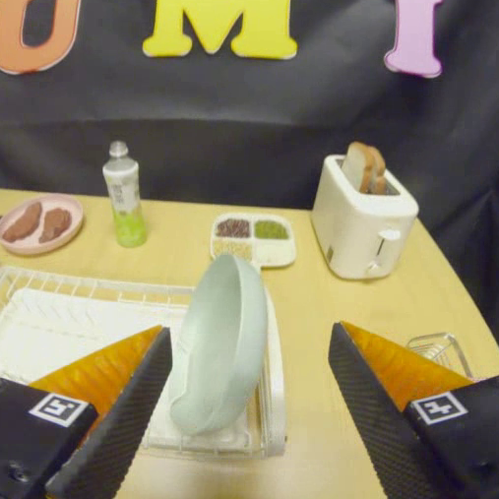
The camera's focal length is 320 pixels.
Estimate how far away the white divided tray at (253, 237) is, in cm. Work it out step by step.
Physical size ~ 15.9 cm
Edges: (211, 236), (295, 243)
Size in the image = sqrt((295 - 211)**2 + (243 - 236)**2) = 84 px
Distance from the camera = focal length * physical size / size in the image = 320 * 15.9 / 84 = 60.6 cm
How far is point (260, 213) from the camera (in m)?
0.709
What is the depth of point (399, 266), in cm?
54.9
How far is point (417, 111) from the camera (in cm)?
69.3
